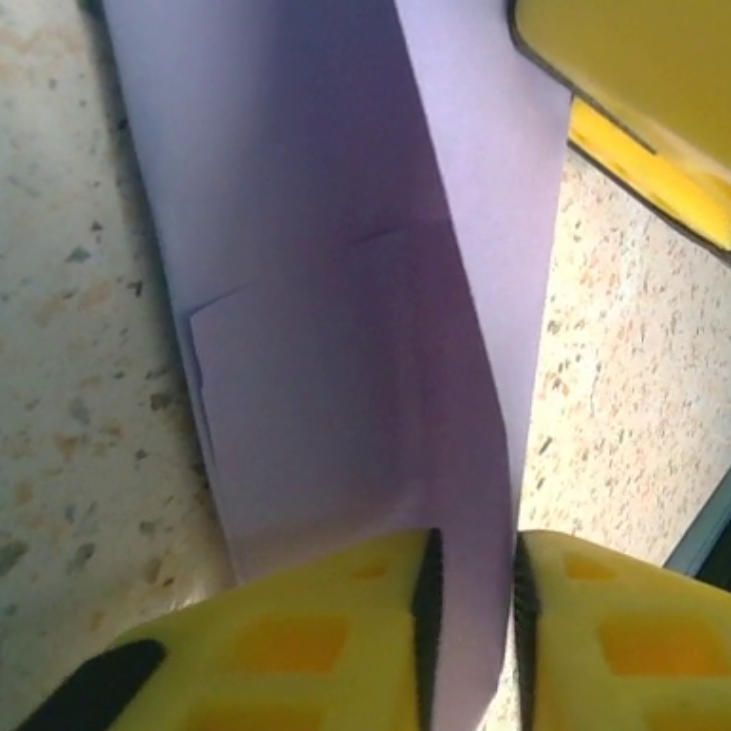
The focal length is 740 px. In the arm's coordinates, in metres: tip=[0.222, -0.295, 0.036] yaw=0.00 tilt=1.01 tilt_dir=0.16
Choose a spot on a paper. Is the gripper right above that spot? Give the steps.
Paper: pixel (376, 430)
Where the gripper would land: (477, 566)
Gap right in the image ≈ -0.002 m
Gap up in the image ≈ 0.017 m
Image right, in the arm's axes = (cos(yaw), sin(yaw)) = (cos(0.00), sin(0.00)) = (1.000, 0.000)
Image up, in the arm's axes = (-sin(yaw), cos(yaw)) = (0.000, 1.000)
Move = gap right * image right + gap up * image up = -0.002 * (1.000, 0.000) + 0.017 * (0.000, 1.000) = (-0.002, 0.017) m
New position = tip + move = (0.222, -0.295) + (-0.002, 0.017) = (0.220, -0.278) m
Length of the move = sqrt((-0.002)^2 + 0.017^2) = 0.017 m
Lined up (within 0.02 m)? 0.017 < 0.02, so yes
